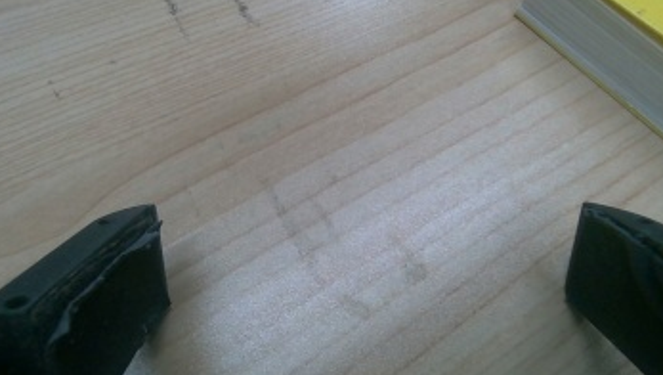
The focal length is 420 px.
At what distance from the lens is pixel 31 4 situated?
13.8 cm

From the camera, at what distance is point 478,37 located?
13.4 centimetres

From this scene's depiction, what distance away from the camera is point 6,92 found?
121 millimetres

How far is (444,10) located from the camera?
140 millimetres

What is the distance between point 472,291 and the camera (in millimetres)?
97

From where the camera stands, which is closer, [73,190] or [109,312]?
[109,312]

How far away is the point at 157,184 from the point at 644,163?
0.432 feet

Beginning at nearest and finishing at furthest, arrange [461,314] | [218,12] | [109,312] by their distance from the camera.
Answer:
[109,312]
[461,314]
[218,12]

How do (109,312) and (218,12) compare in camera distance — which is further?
(218,12)

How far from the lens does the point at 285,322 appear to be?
93 millimetres

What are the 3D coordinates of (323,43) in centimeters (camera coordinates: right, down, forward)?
(-0.2, -4.6, 13.2)

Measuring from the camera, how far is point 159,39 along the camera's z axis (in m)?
0.13

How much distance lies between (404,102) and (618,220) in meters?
0.06

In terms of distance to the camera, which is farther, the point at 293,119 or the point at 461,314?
the point at 293,119

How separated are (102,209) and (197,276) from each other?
3.2 cm

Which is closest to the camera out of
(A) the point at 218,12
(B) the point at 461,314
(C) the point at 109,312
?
(C) the point at 109,312

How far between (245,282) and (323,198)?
0.094 ft

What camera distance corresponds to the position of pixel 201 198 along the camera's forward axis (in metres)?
0.11

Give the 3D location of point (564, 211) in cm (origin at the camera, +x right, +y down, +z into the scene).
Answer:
(6.0, 0.6, 10.7)

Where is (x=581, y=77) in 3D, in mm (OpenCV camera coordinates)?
(76, -33, 128)

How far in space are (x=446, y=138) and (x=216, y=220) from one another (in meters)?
0.07

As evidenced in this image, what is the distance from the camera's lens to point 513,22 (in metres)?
0.14

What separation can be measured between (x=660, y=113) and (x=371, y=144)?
0.264 ft
